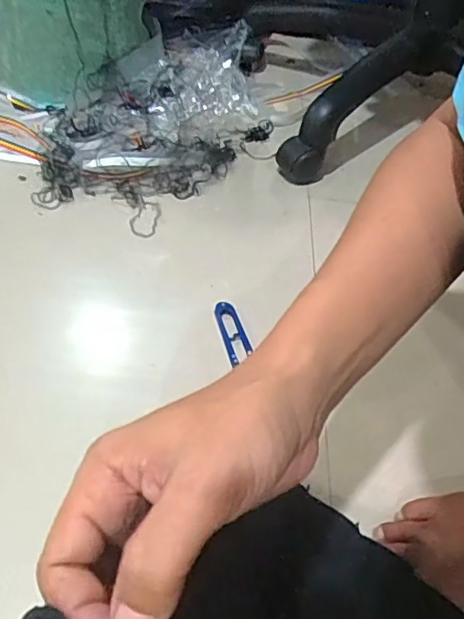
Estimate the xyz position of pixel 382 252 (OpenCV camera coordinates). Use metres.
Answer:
(0.085, -0.032, 0.324)

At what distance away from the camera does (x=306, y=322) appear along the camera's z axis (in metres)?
0.298

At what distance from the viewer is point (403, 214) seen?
344 millimetres

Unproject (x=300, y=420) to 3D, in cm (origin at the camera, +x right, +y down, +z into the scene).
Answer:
(3.1, 5.0, 26.7)

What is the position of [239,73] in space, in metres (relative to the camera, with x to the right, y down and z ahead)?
(0.011, -0.363, 0.880)

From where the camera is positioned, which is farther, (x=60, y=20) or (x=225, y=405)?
(x=60, y=20)

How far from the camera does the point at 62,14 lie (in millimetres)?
740

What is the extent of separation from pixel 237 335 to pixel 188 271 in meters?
0.104

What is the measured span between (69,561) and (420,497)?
1.058ft

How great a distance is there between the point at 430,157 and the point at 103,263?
38.3 centimetres

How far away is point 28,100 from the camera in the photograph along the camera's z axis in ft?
2.668

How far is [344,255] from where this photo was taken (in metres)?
0.332

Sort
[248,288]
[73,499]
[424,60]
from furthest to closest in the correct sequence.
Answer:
1. [424,60]
2. [248,288]
3. [73,499]

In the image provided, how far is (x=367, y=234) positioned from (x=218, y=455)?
17.4cm

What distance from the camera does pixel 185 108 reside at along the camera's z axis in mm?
769

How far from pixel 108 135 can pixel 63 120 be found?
0.074 m

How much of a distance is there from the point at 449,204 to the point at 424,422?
0.888ft

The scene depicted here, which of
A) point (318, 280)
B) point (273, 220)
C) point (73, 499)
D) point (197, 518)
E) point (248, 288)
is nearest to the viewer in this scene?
point (197, 518)

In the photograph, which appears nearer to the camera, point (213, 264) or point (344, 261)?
point (344, 261)

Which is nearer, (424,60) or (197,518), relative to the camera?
(197,518)

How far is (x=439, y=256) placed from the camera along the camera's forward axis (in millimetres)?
348

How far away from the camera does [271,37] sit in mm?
987

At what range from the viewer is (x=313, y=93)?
943mm
